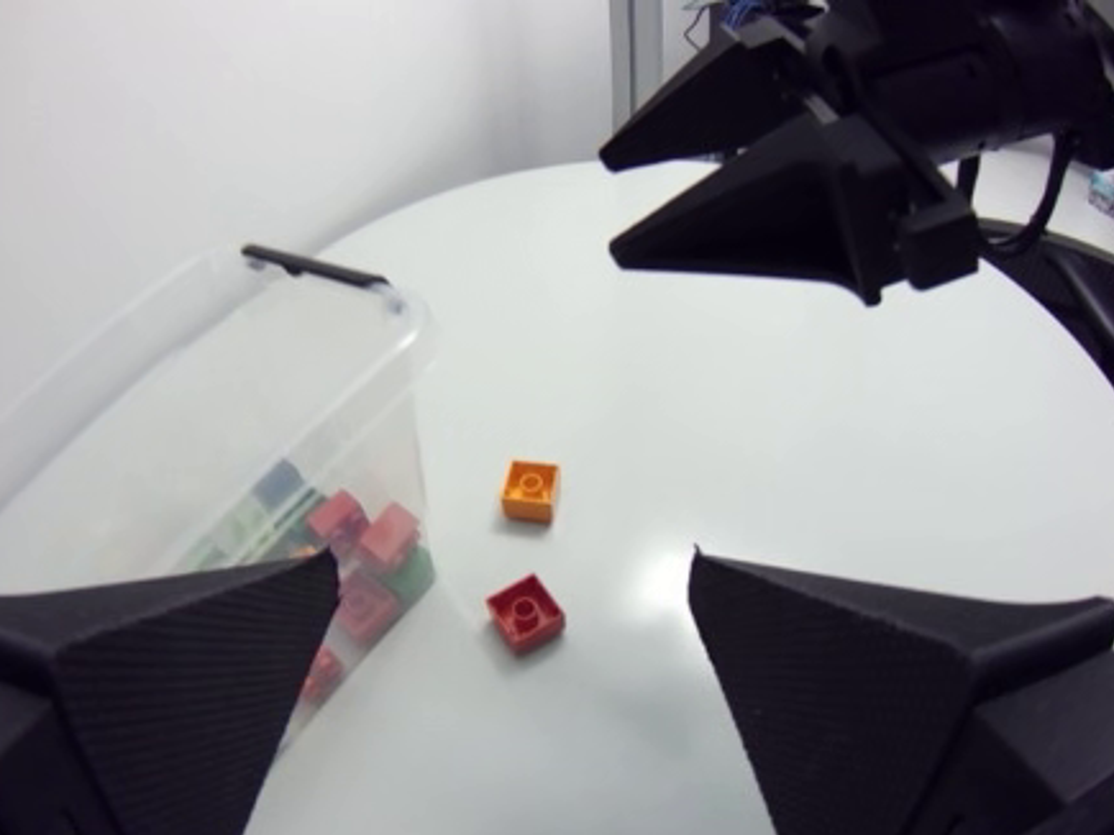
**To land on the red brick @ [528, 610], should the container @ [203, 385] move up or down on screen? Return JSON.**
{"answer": "down"}

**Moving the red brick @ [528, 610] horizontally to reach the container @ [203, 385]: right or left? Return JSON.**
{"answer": "left"}

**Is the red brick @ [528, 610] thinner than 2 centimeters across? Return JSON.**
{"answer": false}

